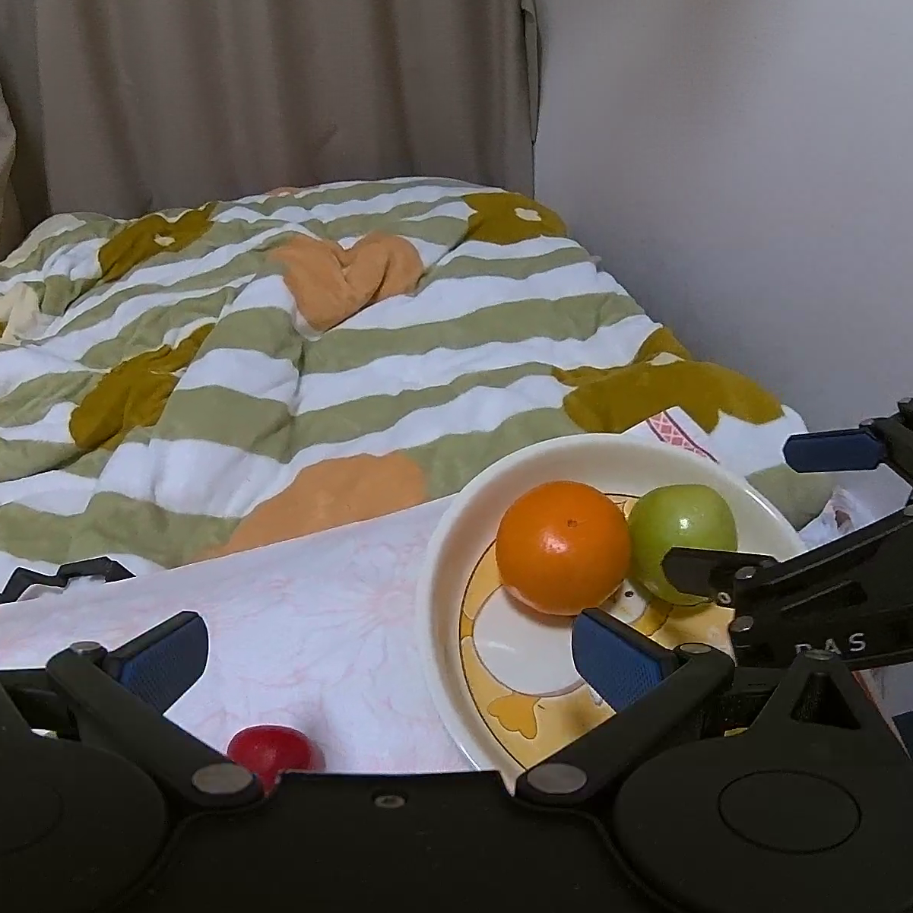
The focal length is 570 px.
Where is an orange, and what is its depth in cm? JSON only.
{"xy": [562, 549], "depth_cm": 22.1}
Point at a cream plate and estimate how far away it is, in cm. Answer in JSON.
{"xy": [511, 696], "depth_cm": 22.4}
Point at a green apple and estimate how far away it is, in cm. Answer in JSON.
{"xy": [667, 518], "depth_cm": 22.7}
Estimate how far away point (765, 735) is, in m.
0.062
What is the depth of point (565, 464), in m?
0.278
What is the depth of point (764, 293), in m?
0.654
